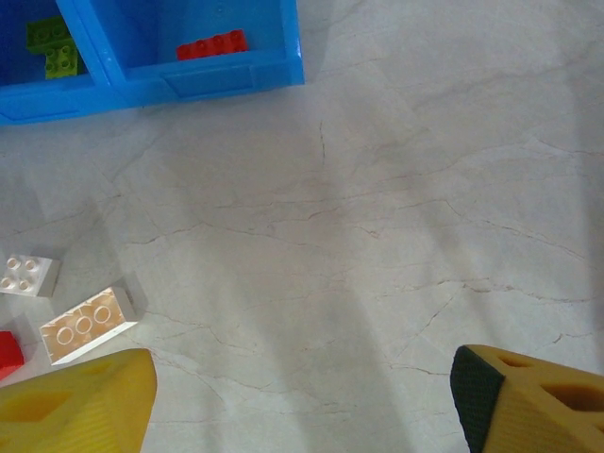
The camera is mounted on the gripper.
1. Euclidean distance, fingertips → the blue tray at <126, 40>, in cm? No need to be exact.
Close to 31 centimetres.
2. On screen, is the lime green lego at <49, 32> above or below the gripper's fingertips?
In the image, the lime green lego at <49, 32> is above the gripper's fingertips.
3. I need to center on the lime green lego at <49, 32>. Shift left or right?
That's left.
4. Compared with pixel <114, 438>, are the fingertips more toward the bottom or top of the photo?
The fingertips are nearer the top of the photo than pixel <114, 438>.
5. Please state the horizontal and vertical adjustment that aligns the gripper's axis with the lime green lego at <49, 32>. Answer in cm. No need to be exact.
Shift 25 centimetres left and 9 centimetres up.
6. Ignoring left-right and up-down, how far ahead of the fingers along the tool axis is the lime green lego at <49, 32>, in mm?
About 343 millimetres, forward only.
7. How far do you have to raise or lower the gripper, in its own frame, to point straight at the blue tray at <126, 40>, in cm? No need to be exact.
Go 8 centimetres up.
